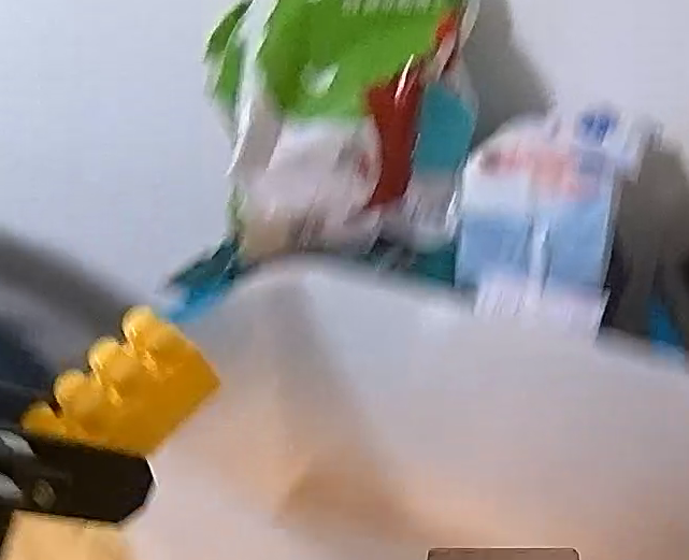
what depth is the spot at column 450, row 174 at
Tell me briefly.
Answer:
The depth of the spot at column 450, row 174 is 23.1 inches.
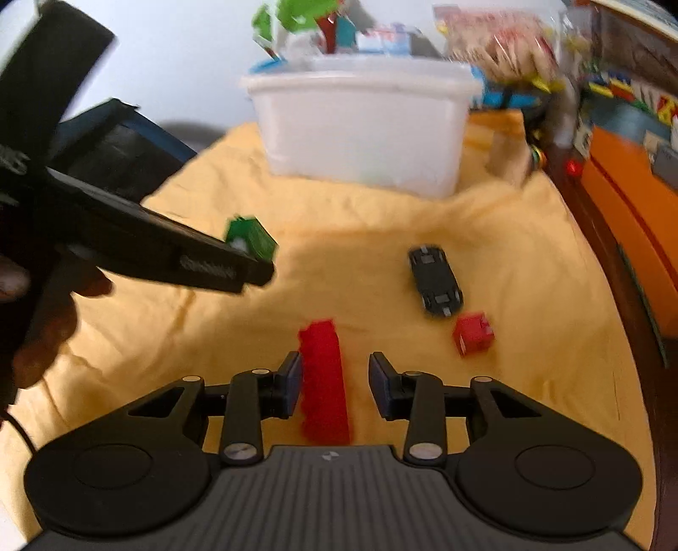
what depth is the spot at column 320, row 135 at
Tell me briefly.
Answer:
The depth of the spot at column 320, row 135 is 12.6 inches.
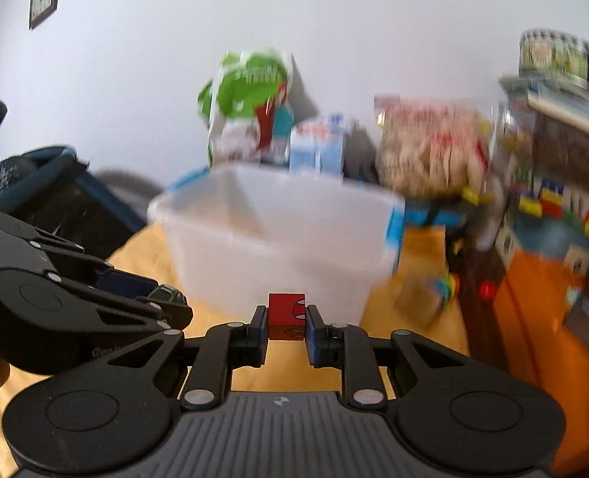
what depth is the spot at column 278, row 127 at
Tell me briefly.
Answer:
The depth of the spot at column 278, row 127 is 21.8 inches.
